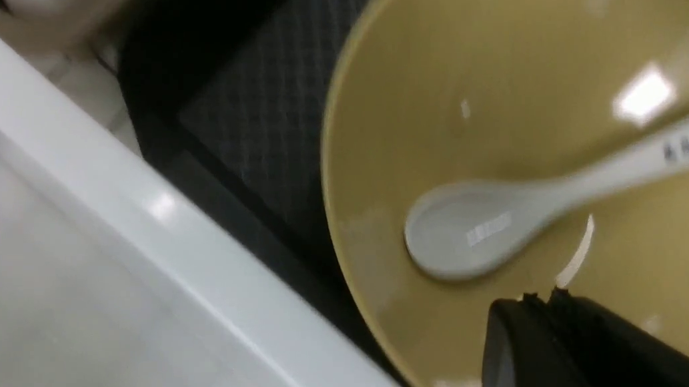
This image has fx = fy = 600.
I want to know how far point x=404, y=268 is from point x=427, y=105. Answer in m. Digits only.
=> 0.085
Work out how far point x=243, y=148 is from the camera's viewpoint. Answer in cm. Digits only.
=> 32.1
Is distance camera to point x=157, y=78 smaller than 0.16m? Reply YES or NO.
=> NO
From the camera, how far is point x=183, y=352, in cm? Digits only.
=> 29.6
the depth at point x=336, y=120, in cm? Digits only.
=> 25.7
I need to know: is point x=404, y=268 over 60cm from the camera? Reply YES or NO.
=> NO
